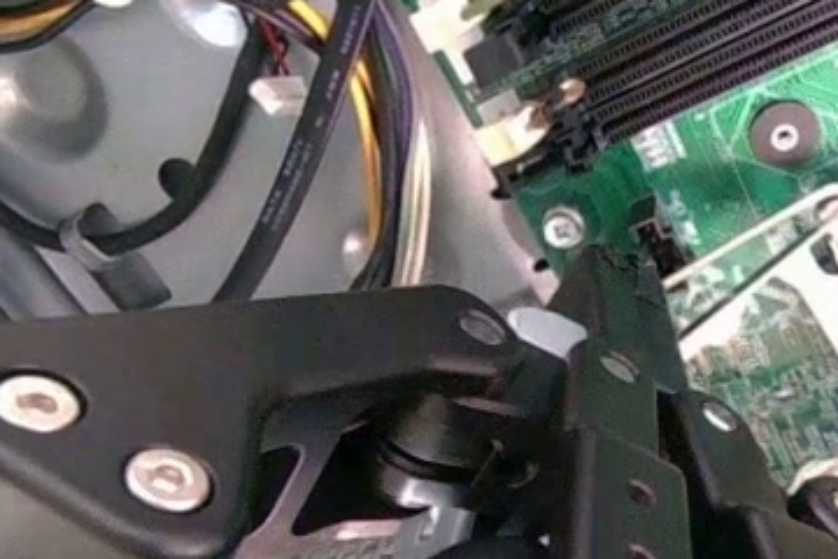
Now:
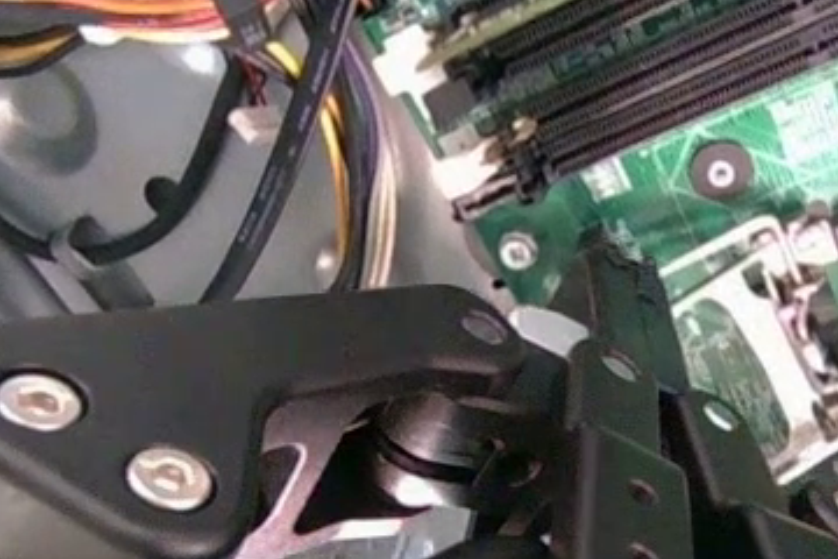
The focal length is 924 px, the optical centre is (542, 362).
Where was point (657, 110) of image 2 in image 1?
[716, 67]
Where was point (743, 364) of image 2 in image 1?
[807, 345]
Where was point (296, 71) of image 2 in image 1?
[324, 31]
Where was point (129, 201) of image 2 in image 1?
[142, 185]
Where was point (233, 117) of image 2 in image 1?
[255, 88]
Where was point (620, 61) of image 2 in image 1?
[675, 14]
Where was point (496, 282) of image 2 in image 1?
[538, 264]
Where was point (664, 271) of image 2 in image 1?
[722, 245]
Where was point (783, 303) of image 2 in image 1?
out of view
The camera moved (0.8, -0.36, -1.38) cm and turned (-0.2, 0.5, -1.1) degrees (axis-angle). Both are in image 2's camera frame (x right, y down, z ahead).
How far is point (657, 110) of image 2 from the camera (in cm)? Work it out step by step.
In image 1: (716, 67)
Lens distortion: small
Without the rotation = (716, 67) rotated by (0.2, -0.5, 1.1) degrees = (714, 67)
Parallax in x = 714 − 657 = 57 px
Pixels from centre = 714 − 542 = 172 px
Depth = (focal length × move right − pixels from centre × move ahead) ÷ parallax = (924 × 0.8 − 172 × (-1.38)) ÷ 57 = (739.2 − (-237.36)) ÷ 57 = 976.56 ÷ 57 = 17.1 cm
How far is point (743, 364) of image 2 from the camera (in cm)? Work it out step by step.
In image 1: (807, 345)
Lens distortion: small
Without the rotation = (807, 345) rotated by (0.2, -0.5, 1.1) degrees = (799, 347)
Parallax in x = 799 − 743 = 56 px
Pixels from centre = 799 − 542 = 257 px
Depth = (focal length × move right − pixels from centre × move ahead) ÷ parallax = (924 × 0.8 − 257 × (-1.38)) ÷ 56 = (739.2 − (-354.66)) ÷ 56 = 1093.86 ÷ 56 = 19.5 cm
